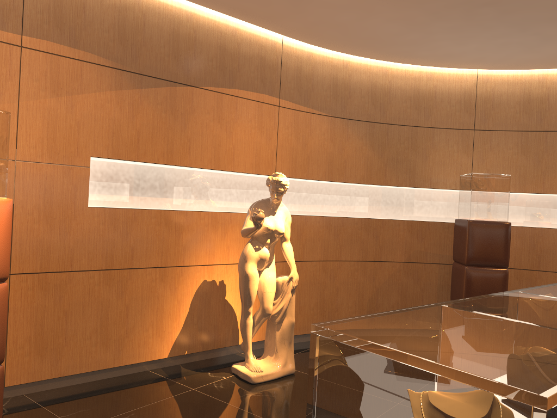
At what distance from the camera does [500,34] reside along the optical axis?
4670mm

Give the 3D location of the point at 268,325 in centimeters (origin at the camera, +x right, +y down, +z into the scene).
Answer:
(-9, 108, 449)

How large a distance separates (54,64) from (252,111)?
75.0 inches

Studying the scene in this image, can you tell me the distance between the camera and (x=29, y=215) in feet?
11.8

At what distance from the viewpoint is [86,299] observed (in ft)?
12.8

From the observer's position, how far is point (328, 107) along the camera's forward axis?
5.53m

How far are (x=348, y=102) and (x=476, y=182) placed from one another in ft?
5.54

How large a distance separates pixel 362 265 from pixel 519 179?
217 cm

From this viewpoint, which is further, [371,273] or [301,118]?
[371,273]

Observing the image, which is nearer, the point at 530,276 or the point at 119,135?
the point at 119,135

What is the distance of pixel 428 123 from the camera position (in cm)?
591

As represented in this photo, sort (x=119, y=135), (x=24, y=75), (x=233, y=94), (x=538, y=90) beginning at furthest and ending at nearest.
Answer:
(x=538, y=90) > (x=233, y=94) > (x=119, y=135) > (x=24, y=75)

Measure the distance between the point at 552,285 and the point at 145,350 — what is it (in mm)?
3266

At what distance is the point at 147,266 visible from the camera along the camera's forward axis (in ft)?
13.9

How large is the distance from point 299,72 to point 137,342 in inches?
127

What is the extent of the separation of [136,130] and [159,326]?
1742mm

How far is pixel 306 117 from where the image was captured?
17.6 ft

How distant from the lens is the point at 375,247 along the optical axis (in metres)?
5.81

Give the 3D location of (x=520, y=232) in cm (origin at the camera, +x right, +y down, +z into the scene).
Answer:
(292, 28, 582)

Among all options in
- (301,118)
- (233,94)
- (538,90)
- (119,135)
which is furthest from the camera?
(538,90)

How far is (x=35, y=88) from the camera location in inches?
141

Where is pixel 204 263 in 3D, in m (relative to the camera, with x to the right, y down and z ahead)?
(-0.70, 0.52, 4.61)

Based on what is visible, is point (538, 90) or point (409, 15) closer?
point (409, 15)
